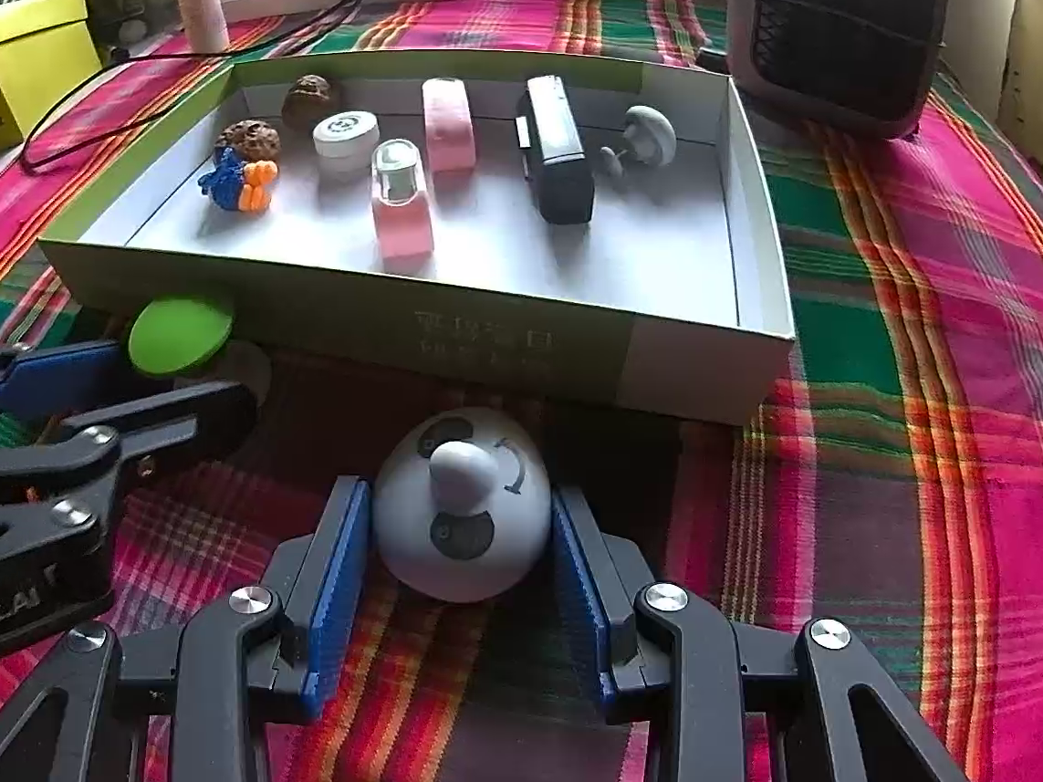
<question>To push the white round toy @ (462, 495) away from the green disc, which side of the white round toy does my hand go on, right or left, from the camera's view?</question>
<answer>Left</answer>
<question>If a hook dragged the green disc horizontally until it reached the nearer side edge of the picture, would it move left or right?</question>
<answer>Left</answer>
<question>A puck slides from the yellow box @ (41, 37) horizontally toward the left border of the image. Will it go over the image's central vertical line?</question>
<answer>No</answer>
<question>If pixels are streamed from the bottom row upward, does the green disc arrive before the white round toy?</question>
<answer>No</answer>
